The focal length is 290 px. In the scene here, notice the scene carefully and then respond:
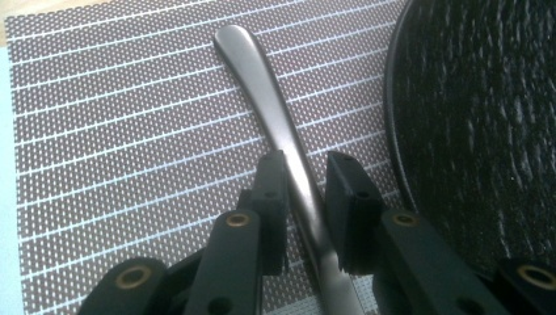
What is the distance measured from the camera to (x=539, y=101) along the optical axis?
0.385 ft

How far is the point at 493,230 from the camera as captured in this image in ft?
0.320

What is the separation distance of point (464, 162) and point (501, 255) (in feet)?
0.109

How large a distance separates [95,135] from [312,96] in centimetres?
9.2

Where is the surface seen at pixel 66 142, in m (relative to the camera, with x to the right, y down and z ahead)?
(-0.085, -0.006, 0.113)

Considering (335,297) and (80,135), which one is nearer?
(335,297)

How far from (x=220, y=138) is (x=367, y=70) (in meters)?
0.073

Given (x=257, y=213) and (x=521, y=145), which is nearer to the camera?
(x=257, y=213)

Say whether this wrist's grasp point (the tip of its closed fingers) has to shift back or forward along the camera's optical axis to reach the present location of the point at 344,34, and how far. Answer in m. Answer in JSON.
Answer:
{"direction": "forward", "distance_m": 0.021}

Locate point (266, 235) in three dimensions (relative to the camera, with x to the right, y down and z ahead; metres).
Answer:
(-0.003, 0.019, 0.071)

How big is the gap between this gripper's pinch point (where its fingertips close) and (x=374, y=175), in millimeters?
30

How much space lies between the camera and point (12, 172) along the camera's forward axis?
109mm

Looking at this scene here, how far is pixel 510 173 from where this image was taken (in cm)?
10.7

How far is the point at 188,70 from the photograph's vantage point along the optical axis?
0.411 feet

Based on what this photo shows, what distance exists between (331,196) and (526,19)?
0.125 m

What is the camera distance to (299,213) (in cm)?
9.3

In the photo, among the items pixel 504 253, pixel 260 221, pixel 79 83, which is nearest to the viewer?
pixel 260 221

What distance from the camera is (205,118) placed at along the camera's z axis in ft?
0.392

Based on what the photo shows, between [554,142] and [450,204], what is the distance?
5.8 centimetres

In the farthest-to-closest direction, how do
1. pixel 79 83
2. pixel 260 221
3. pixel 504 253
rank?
pixel 79 83, pixel 504 253, pixel 260 221

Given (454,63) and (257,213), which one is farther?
(454,63)

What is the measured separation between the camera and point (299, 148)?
0.099 metres

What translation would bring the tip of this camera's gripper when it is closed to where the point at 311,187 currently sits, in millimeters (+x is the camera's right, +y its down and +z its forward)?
(1, 2, -19)

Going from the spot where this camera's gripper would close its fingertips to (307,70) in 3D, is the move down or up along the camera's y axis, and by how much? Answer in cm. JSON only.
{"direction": "up", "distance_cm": 4.7}

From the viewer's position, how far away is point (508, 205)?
103mm

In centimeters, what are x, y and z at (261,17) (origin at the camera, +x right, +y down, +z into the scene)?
(-0.8, -6.7, 13.5)

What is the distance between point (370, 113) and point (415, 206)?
4.9cm
